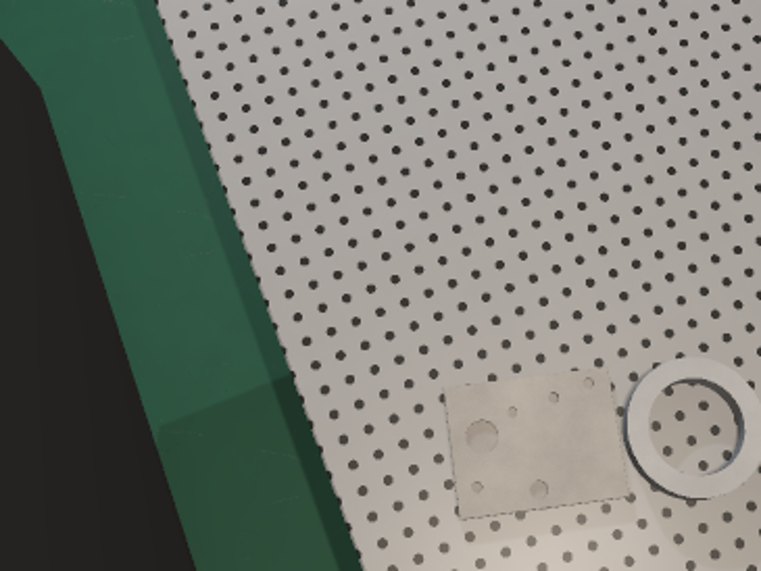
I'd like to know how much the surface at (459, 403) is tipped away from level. 0 degrees
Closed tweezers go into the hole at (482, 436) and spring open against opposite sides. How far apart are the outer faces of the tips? 0.026 m
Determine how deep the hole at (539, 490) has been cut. 0.004 m
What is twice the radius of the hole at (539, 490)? 0.014 m
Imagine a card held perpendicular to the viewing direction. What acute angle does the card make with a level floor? 15 degrees
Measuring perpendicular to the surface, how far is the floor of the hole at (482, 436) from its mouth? 0.004 m
